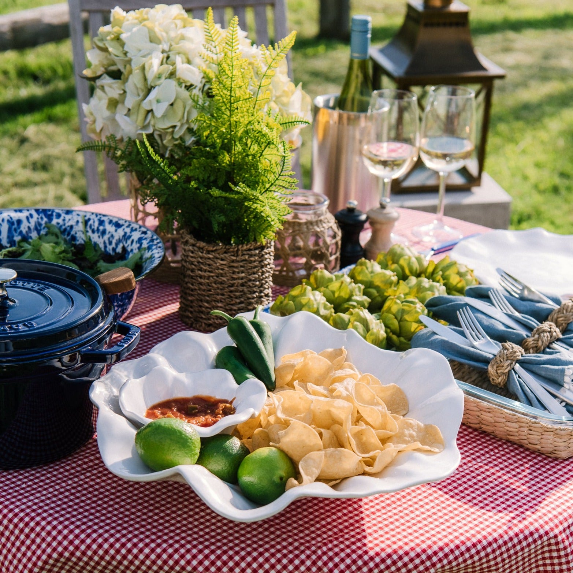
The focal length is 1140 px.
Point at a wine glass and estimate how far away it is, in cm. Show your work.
Location: (446, 146)
Opposite edges: (435, 240), (453, 85)
Apparent size = √((453 - 435)² + (240 - 85)²) = 156 px
Actual size ≈ 23.7 cm
Distance from the camera = focal length · actual size / apparent size = 1140 · 23.7 / 156 = 173.2 cm
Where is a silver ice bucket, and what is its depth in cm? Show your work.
Location: (340, 156)
Opposite edges: (326, 95), (362, 210)
Apparent size = √((362 - 326)² + (210 - 95)²) = 121 px
Actual size ≈ 18.6 cm
Distance from the camera = focal length · actual size / apparent size = 1140 · 18.6 / 121 = 175.2 cm
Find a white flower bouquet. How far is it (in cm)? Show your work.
Location: (166, 78)
Opposite edges: (85, 71), (309, 97)
Apparent size = √((309 - 85)² + (97 - 71)²) = 226 px
Actual size ≈ 29.6 cm
Distance from the camera = focal length · actual size / apparent size = 1140 · 29.6 / 226 = 149.3 cm
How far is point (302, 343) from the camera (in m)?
1.35
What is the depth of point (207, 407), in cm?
125.6
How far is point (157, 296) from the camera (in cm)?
158.9
